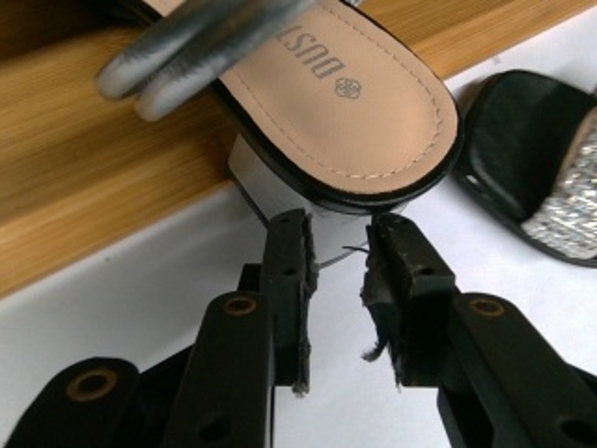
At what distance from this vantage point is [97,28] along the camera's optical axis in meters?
0.17

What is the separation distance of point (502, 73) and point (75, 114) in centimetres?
18.9

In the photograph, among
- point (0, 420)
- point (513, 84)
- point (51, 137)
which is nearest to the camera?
point (0, 420)

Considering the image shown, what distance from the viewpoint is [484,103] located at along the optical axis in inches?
7.17

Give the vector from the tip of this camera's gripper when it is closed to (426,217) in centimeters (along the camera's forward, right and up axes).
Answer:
(6.9, 4.7, 1.0)

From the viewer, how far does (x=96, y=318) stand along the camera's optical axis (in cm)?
14.4

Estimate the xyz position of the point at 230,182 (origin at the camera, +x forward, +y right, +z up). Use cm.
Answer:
(16.1, -2.7, 1.7)

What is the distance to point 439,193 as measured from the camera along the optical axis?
188 millimetres

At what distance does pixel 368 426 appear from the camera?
0.507 ft

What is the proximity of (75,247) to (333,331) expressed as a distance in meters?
0.10

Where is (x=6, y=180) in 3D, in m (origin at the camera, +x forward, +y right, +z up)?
(0.145, -0.104, 0.016)

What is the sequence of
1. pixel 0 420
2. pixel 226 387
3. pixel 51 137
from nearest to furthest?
pixel 226 387 → pixel 0 420 → pixel 51 137

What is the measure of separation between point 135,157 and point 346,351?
0.366ft

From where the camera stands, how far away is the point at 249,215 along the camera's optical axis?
0.544 feet

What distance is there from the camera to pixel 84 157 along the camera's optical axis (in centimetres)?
15.2

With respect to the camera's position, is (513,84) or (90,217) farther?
(513,84)

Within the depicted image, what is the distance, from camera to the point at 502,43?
8.28 inches

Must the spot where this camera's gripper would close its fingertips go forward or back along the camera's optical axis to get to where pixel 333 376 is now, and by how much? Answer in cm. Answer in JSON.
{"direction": "forward", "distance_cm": 4.3}

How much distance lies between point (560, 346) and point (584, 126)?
3.86 inches

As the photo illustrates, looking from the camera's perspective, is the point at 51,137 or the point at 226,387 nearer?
the point at 226,387

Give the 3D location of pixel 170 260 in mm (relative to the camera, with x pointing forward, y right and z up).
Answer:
(155, -49, -14)

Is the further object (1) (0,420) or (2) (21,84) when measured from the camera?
(2) (21,84)

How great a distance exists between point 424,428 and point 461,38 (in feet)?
0.60

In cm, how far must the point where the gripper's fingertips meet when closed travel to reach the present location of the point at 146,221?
7.6

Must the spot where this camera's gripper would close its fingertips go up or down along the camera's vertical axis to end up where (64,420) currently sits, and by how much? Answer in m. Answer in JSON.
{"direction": "down", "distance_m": 0.018}

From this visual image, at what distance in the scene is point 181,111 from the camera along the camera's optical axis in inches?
6.51

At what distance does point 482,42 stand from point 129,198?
0.19m
